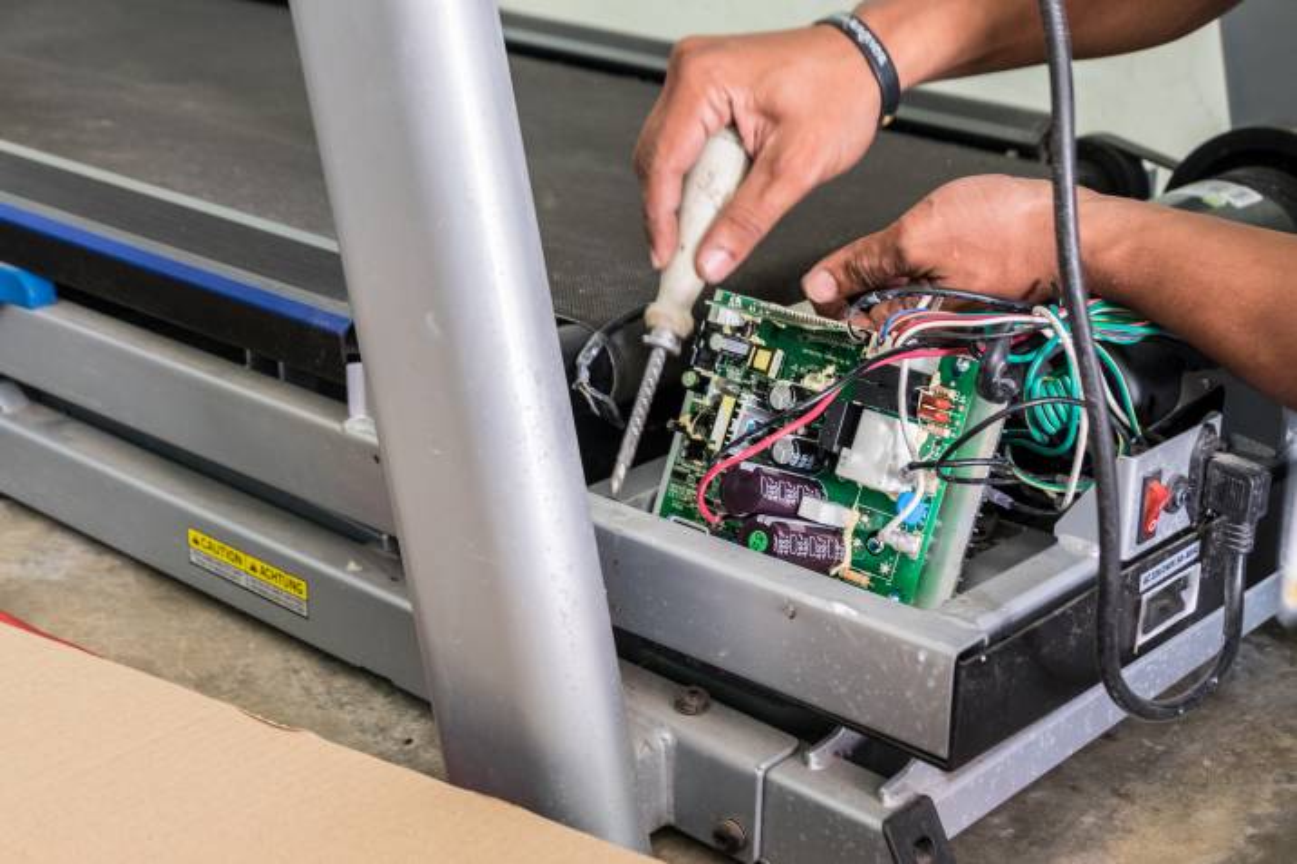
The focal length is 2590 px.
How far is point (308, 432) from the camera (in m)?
1.518
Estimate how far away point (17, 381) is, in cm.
178.2
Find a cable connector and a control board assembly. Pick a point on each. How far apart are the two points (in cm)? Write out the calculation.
Cable connector: at (1236, 499), depth ≈ 142.3 cm
Control board assembly: at (817, 442), depth ≈ 138.9 cm
Gap in the image plane ≈ 23.4 cm
Depth gap = 142.3 − 138.9 = 3.4 cm
Total distance = √(gap in the image plane² + depth gap²) = √(23.4² + 3.4²) = 23.6 cm
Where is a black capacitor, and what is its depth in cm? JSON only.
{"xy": [765, 491], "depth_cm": 138.1}
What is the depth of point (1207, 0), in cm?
166.1
